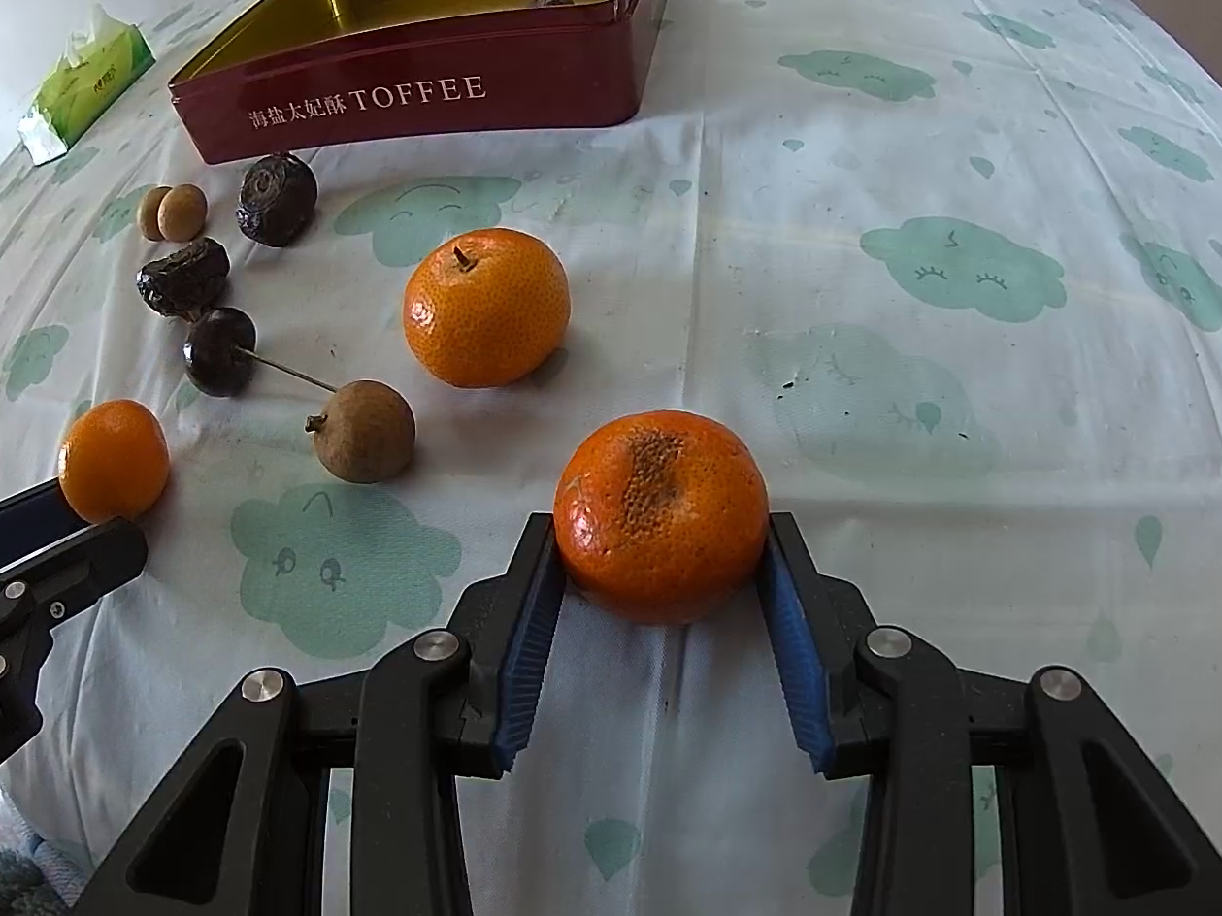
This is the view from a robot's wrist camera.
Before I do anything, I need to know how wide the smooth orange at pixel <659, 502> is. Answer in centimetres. 3.9 cm
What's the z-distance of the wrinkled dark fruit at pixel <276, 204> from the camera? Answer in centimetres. 17.7 cm
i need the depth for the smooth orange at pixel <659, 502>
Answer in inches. 4.0 in
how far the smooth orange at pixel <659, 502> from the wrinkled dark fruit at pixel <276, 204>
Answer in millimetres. 179 mm
